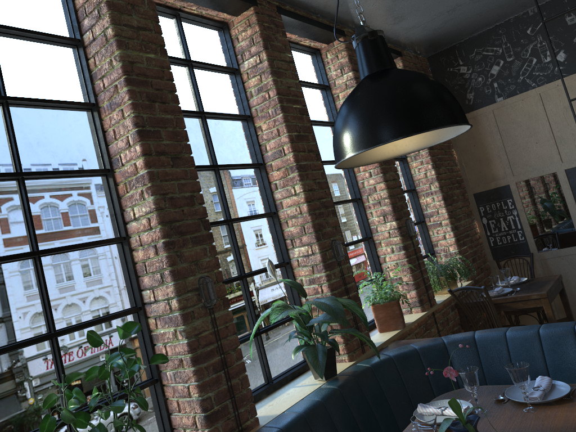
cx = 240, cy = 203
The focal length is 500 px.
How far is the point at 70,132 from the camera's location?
2355mm

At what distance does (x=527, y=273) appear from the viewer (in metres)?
5.27

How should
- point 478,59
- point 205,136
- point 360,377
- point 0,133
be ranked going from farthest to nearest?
point 478,59 → point 205,136 → point 360,377 → point 0,133

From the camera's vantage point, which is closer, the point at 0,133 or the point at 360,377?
the point at 0,133

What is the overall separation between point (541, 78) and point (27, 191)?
5085mm

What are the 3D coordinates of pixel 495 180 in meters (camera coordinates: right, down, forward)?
(2.77, -0.24, 5.39)

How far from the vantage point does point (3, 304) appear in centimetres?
194

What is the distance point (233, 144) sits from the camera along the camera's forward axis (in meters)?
3.23

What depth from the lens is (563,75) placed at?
16.2ft

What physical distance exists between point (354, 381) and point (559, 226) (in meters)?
3.56

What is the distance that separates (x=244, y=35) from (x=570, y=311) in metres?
3.82

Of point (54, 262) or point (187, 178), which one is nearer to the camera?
point (54, 262)

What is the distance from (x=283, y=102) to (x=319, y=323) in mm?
1427

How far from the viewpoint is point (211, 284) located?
90.2 inches

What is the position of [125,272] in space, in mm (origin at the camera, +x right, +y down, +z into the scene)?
(-552, 333, 2379)

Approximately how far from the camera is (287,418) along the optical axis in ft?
7.68

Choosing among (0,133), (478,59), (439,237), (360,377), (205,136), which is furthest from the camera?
(478,59)

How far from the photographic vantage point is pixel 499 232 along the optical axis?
5.41m

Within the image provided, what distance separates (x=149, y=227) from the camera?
7.50 feet

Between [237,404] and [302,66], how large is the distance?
9.37 ft

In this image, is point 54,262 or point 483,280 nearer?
point 54,262

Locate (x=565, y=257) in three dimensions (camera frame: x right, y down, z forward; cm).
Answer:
(329, 56, 503)

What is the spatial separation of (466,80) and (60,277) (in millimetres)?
5003
